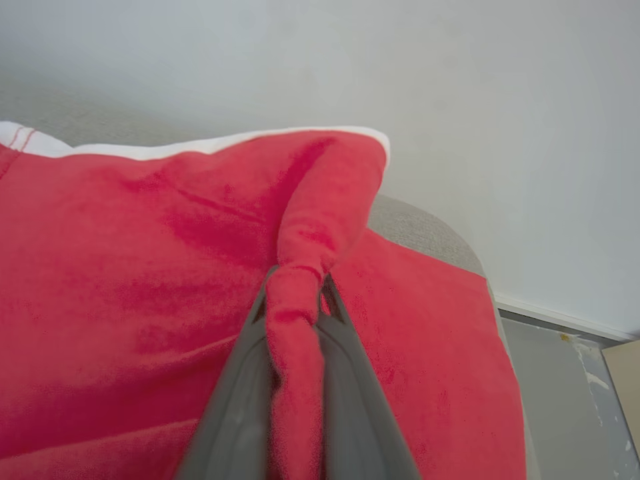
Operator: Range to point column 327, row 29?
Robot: Approx. 0.297 meters.
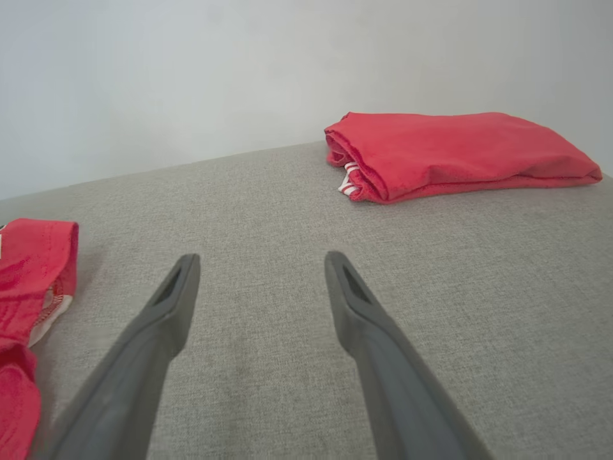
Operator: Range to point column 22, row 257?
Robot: Approx. 0.184 meters.
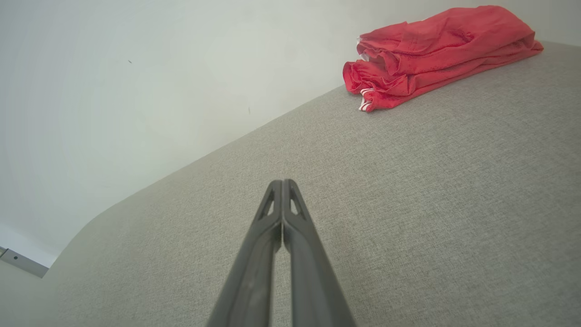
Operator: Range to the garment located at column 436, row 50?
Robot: Approx. 0.264 meters.
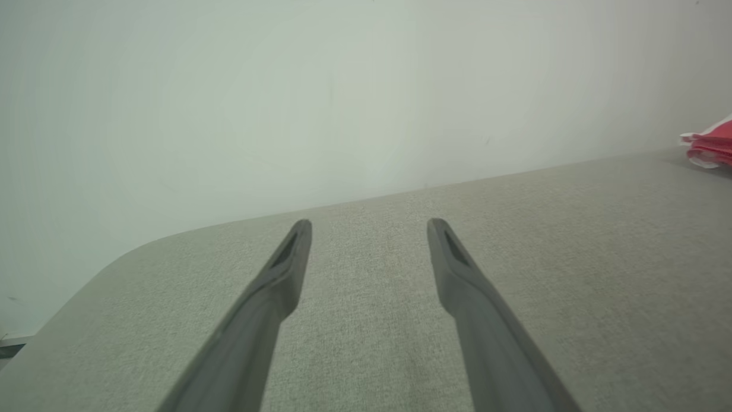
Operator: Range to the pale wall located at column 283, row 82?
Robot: Approx. 0.478 meters.
